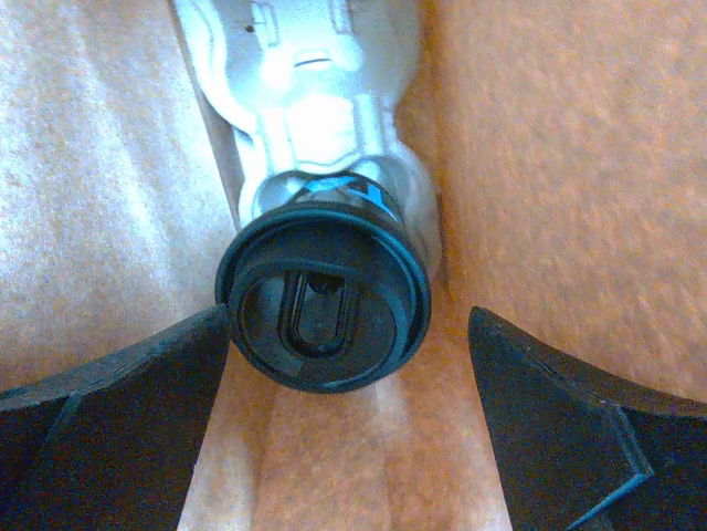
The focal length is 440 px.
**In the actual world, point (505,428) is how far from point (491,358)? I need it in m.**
approx. 0.020 m

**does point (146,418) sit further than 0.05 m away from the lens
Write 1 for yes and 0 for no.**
1

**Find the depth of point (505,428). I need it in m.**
approx. 0.112 m

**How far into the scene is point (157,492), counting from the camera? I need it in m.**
approx. 0.100 m

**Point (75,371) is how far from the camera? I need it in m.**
approx. 0.091 m

